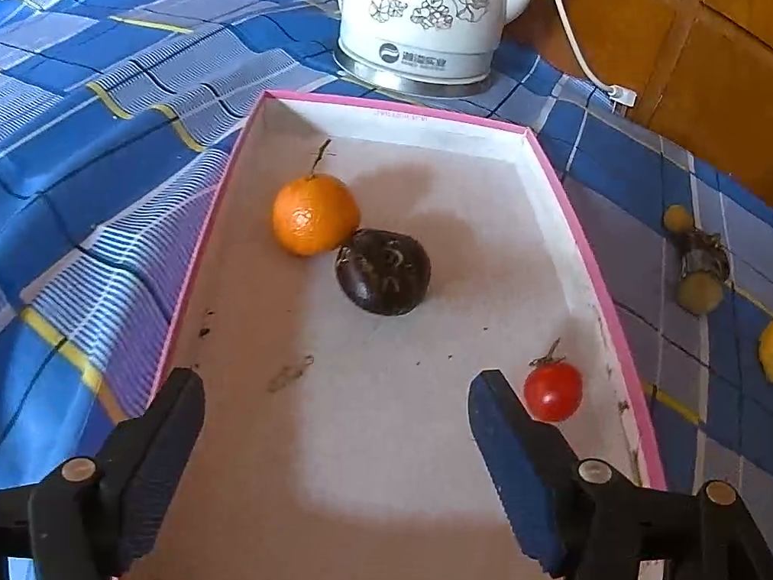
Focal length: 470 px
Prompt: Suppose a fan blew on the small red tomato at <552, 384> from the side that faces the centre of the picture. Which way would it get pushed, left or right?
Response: right

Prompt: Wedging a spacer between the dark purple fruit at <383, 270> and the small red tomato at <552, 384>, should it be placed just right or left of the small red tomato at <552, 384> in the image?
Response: left

